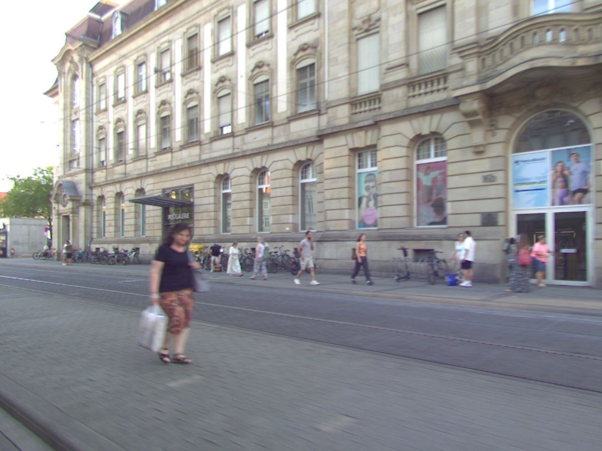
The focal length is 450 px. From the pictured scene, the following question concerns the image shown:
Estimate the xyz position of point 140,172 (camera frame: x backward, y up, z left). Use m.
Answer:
(-34.34, 3.83, 11.81)

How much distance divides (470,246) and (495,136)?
4122 mm

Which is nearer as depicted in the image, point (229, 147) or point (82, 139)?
point (229, 147)

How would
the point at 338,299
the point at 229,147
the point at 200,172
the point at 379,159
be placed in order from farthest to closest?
the point at 200,172
the point at 229,147
the point at 379,159
the point at 338,299

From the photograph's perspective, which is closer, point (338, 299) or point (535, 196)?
point (338, 299)

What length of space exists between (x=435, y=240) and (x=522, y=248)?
4463mm

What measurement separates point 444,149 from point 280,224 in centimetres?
987

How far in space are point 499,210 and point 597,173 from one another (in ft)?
9.94

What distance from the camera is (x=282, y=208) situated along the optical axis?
77.7 feet

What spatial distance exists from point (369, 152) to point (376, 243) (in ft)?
13.5

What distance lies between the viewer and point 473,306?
9.74 m

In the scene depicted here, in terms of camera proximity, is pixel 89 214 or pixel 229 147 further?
pixel 89 214

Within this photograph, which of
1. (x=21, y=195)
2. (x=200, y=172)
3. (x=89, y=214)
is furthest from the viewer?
(x=21, y=195)

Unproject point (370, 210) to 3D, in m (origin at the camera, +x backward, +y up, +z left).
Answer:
(-19.60, 0.63, -3.03)

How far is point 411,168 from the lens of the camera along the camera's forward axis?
1764cm

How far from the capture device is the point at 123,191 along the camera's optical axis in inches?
1422

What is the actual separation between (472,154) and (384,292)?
665 cm

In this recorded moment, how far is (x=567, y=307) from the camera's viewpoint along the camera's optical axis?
28.6 ft

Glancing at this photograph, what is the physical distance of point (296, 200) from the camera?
23.3 meters

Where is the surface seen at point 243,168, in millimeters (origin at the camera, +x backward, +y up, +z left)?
(-25964, 3123, 3215)

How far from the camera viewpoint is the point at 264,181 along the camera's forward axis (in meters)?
25.7

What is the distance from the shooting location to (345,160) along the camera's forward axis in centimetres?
1999

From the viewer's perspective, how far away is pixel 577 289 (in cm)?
1256
